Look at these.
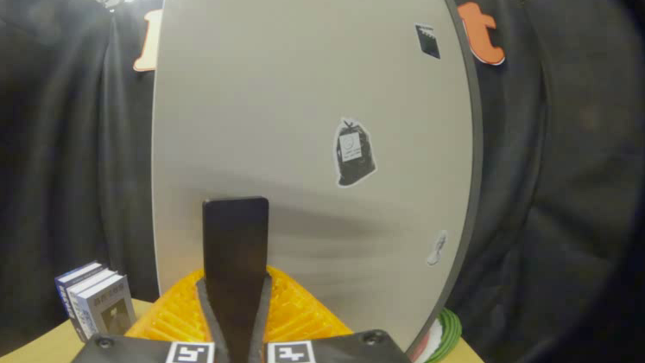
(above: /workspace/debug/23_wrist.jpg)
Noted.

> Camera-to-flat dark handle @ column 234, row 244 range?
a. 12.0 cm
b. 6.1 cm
a. 12.0 cm
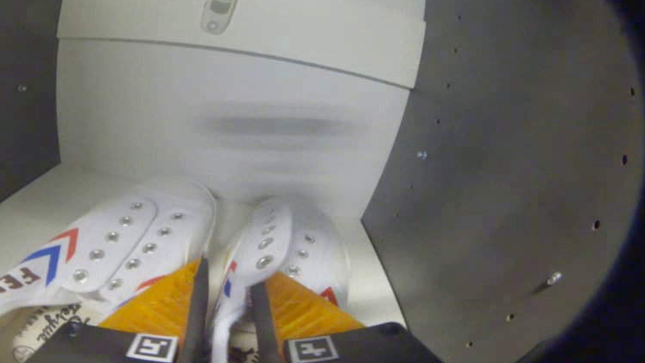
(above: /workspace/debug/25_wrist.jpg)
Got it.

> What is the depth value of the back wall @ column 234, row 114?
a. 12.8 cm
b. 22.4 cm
b. 22.4 cm
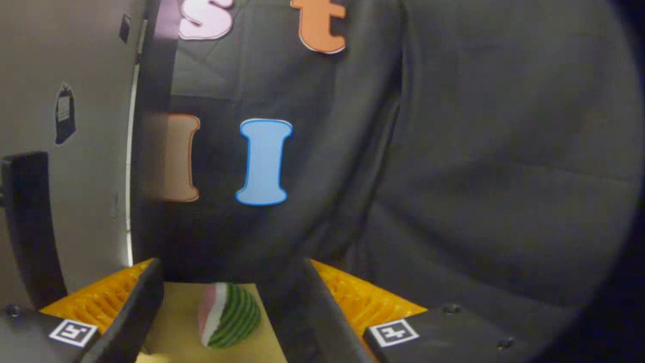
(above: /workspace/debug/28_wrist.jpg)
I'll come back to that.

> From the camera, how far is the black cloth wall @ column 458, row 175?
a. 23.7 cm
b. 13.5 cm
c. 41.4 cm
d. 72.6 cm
d. 72.6 cm
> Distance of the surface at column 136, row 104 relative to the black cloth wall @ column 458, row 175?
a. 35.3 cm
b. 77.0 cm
b. 77.0 cm
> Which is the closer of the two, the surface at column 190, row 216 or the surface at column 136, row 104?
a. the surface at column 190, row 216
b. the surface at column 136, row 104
b. the surface at column 136, row 104
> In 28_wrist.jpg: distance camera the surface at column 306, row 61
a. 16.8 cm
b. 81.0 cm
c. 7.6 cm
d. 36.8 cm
b. 81.0 cm
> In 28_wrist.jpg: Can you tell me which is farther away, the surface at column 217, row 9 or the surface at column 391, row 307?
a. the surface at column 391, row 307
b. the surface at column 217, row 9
b. the surface at column 217, row 9
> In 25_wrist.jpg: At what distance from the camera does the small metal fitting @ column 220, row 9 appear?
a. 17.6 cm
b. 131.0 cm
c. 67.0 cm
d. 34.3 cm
a. 17.6 cm
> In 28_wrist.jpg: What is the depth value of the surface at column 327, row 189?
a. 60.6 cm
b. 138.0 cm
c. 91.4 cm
c. 91.4 cm
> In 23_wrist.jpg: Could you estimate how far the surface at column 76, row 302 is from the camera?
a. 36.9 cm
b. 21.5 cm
a. 36.9 cm
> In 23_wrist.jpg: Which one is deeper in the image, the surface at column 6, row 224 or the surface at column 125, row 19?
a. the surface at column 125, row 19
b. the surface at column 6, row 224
a. the surface at column 125, row 19
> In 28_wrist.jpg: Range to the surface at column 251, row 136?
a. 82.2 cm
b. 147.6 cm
a. 82.2 cm
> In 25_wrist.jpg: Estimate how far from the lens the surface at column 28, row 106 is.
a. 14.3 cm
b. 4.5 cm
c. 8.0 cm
a. 14.3 cm
